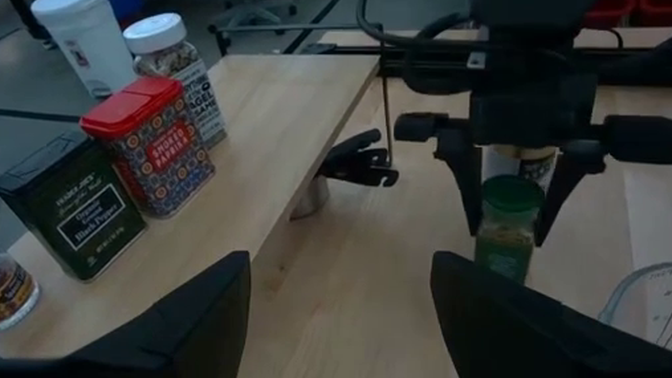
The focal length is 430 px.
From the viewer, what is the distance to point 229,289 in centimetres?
8.3

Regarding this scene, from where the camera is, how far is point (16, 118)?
2.60m

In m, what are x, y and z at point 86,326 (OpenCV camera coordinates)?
(-0.150, 0.083, 0.244)

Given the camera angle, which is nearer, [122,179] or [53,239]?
[53,239]

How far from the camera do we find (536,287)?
39.4 centimetres

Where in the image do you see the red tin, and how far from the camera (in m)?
(147,142), 0.280 m

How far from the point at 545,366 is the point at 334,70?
41.0 cm

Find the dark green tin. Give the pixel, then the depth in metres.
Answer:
[73, 206], 0.254 metres

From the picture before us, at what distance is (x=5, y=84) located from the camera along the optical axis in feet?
10.09

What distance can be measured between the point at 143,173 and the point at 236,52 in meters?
2.77

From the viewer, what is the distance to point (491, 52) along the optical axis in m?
0.28

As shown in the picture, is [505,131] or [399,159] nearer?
[505,131]

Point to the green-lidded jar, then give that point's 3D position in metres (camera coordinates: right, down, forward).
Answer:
(506, 226), at (0.132, 0.029, 0.343)

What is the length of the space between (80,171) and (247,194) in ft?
0.37

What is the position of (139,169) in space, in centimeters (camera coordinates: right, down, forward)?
(-13.2, -1.3, 27.9)

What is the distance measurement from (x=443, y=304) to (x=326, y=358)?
293 millimetres

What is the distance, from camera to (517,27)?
244 mm

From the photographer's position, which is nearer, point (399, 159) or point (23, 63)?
point (399, 159)

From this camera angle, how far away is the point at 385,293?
40.9 centimetres

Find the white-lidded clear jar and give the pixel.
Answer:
(175, 64)

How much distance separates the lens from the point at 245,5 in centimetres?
314.2
